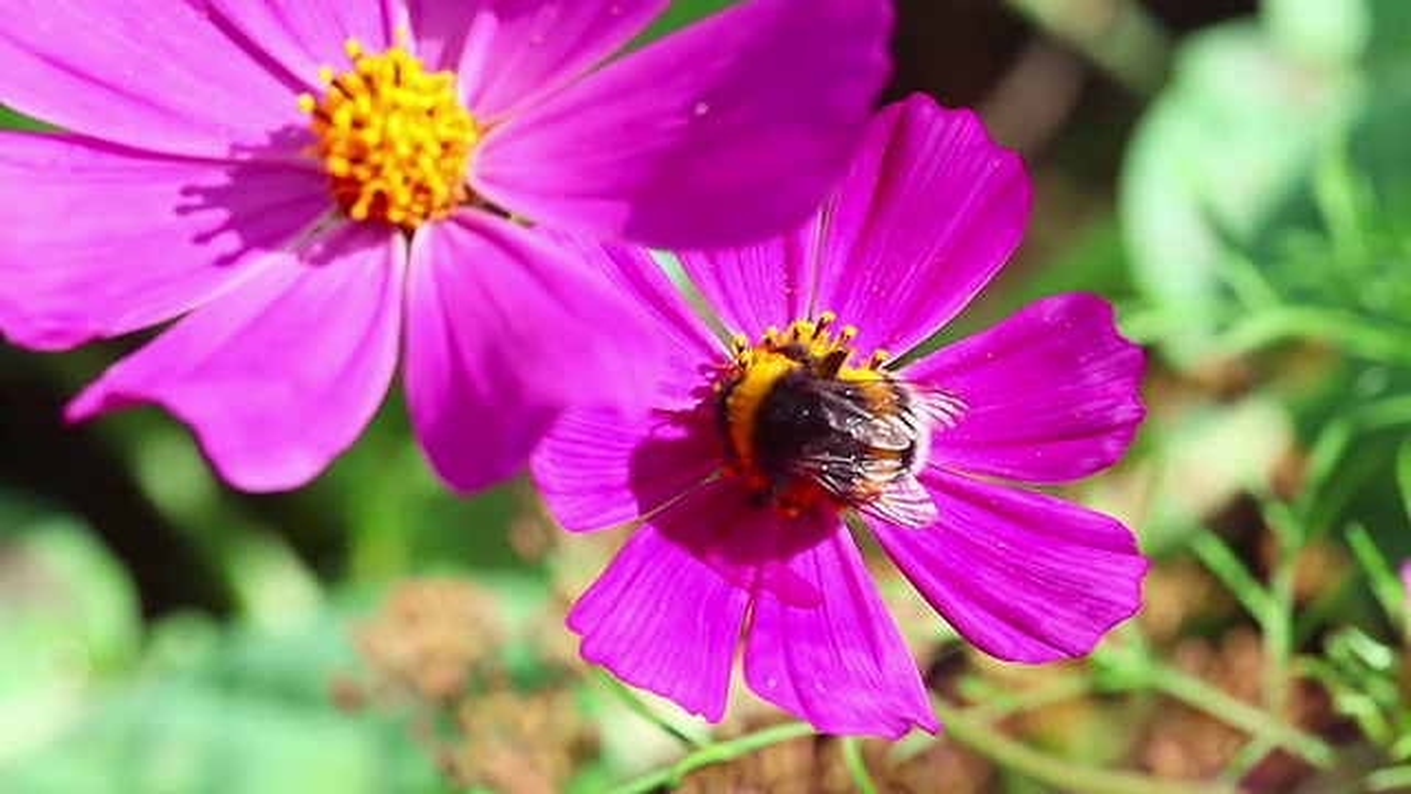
The distance from the camera to the green leaf near 1222,170 is 368 millimetres.
The estimated distance from the green leaf near 1222,170 to the pink cosmos flower near 854,451 is 151 millimetres.
The point at 779,358 lies at roughly 242 millimetres from the camera.
From the viewpoint of this photo, the pink cosmos flower near 854,451 is 233 millimetres away.
The point at 816,387 appears at a camera distance of 236 millimetres.
The depth of the magenta petal near 276,362 is 228 millimetres.
In camera coordinates, the point at 468,69 has a depth of 254 millimetres.
The point at 867,267 has a depth from the camera of 248 millimetres.
